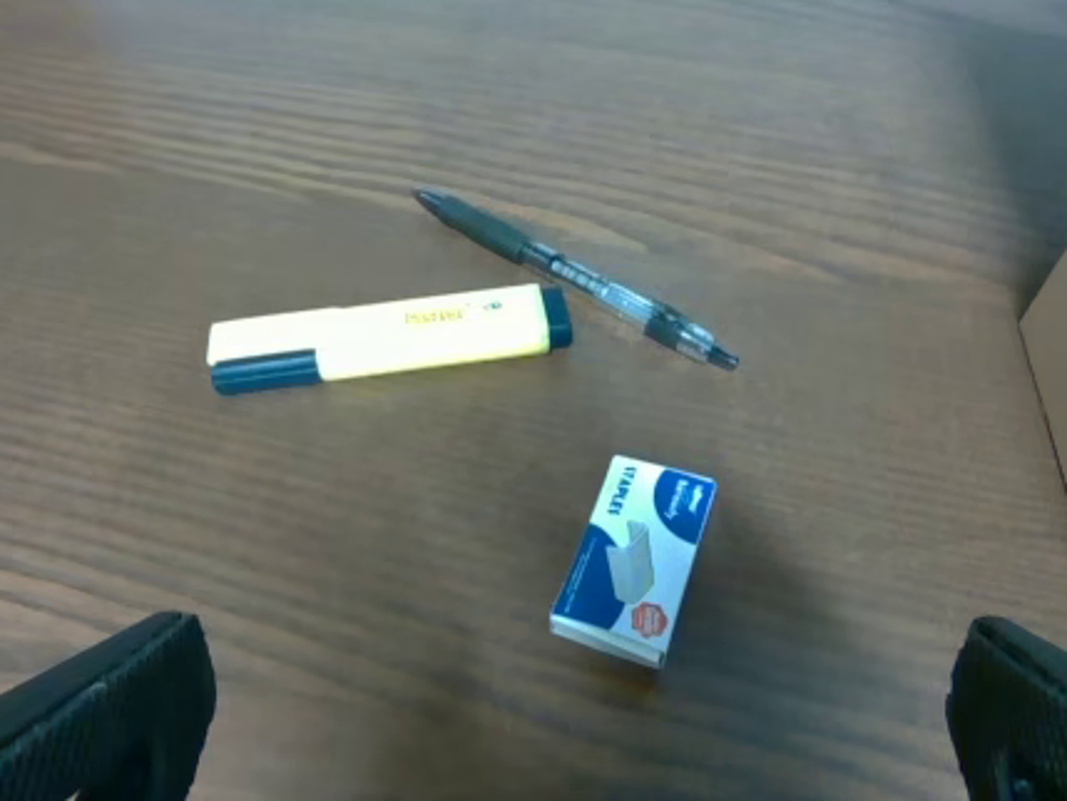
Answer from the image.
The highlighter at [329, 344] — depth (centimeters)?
25.9cm
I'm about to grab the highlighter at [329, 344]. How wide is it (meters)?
0.023m
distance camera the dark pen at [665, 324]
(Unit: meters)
0.279m
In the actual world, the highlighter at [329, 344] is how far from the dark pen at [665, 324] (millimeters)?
112mm
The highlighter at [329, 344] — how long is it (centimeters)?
11.6cm
